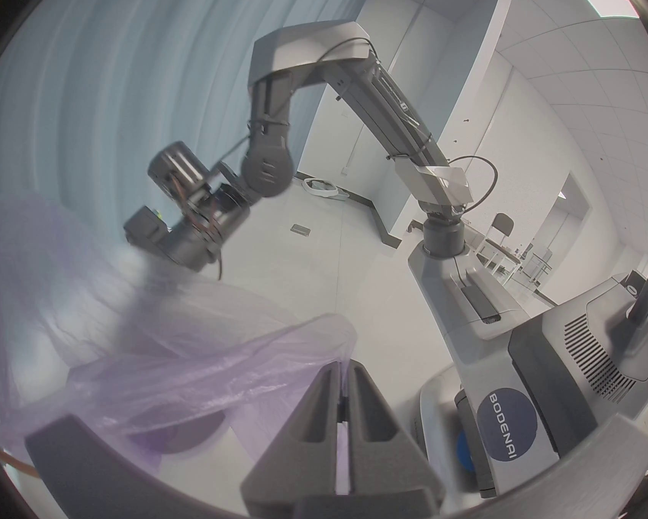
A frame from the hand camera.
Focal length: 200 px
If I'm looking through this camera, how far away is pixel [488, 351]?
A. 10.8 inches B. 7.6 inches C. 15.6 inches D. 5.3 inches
B.

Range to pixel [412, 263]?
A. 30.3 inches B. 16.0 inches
B.

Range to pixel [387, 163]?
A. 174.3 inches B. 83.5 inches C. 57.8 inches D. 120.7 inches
B.

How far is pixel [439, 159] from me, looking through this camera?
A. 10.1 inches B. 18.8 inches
A.

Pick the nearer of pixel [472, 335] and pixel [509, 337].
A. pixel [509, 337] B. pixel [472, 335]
A.

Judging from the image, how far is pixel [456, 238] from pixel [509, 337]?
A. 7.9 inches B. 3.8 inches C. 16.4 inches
A.

